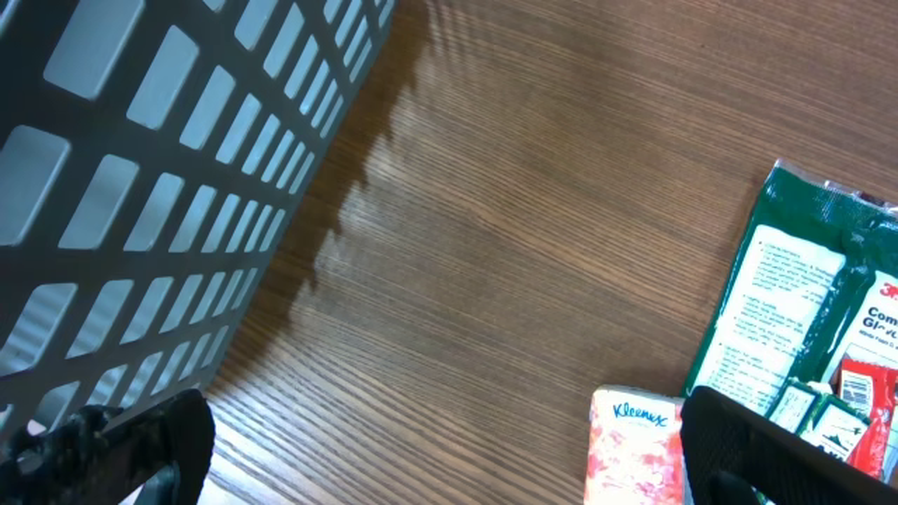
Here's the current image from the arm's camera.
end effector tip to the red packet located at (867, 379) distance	30.5 cm
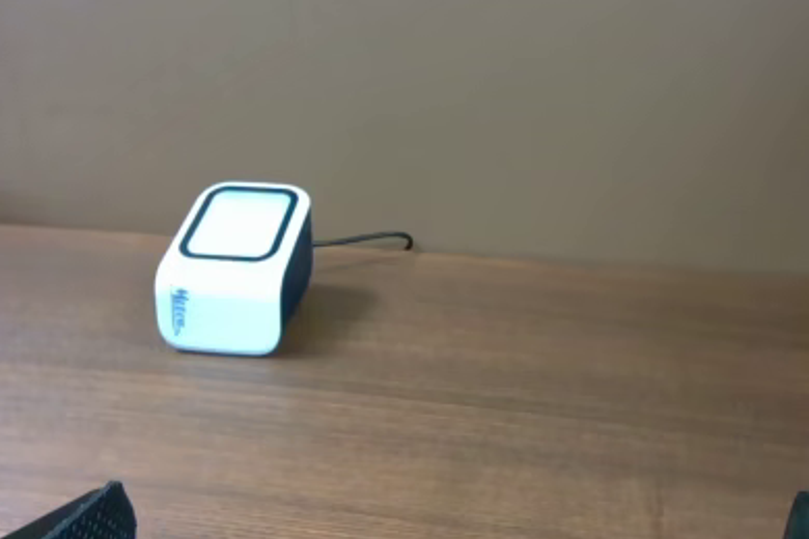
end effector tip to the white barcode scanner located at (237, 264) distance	39.2 cm
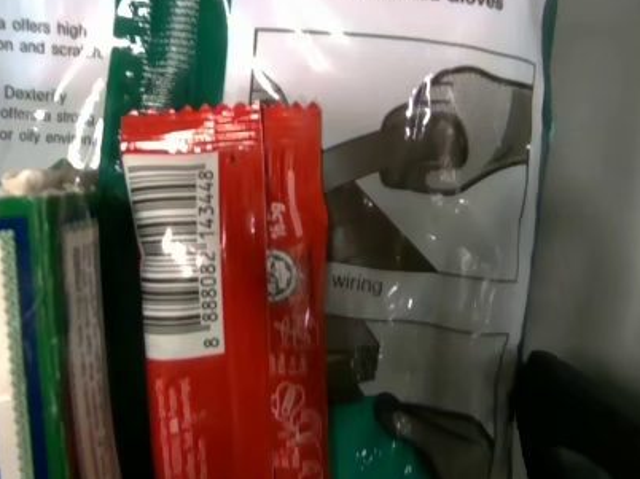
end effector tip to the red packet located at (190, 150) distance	4.6 cm
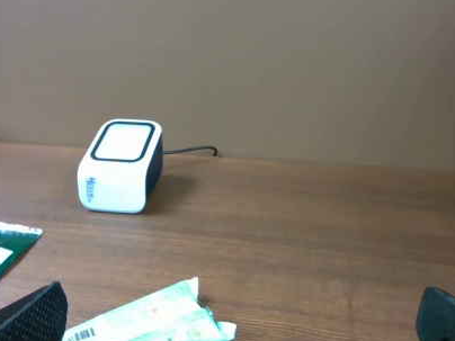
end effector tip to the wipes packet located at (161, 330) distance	19.9 cm
